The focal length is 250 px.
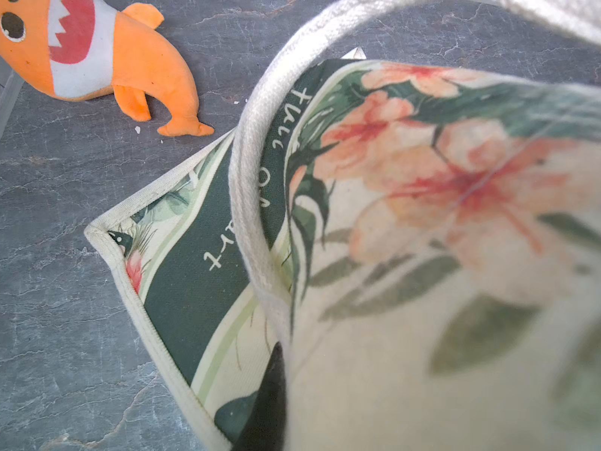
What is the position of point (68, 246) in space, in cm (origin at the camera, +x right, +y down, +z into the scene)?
(-25.8, 2.2, 28.1)

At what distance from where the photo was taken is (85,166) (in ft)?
0.991

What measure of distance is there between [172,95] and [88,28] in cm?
8.9

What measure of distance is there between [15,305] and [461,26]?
0.721 metres

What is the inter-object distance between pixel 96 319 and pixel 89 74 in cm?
24.7

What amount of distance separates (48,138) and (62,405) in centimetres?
28.0

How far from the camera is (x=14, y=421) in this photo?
243 millimetres

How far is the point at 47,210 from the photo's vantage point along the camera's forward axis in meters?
0.286

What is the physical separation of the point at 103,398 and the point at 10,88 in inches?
14.62

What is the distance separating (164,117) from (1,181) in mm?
190

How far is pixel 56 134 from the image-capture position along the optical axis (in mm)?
306

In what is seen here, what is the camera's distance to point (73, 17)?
243 mm

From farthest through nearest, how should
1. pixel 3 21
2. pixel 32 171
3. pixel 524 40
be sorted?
pixel 524 40
pixel 32 171
pixel 3 21

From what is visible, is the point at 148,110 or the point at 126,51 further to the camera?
the point at 148,110

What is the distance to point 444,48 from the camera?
411mm

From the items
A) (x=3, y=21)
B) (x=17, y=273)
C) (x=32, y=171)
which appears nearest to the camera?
(x=3, y=21)

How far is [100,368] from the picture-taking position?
26.0cm

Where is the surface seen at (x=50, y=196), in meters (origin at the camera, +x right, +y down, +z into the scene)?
(-0.289, -0.032, 0.290)

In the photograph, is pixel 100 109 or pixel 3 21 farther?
pixel 100 109

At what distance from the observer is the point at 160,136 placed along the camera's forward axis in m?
0.320

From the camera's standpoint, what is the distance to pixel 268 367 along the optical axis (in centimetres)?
8.0

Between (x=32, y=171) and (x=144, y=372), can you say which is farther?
(x=32, y=171)

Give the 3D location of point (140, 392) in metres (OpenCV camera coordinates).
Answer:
(-0.162, 0.157, 0.260)
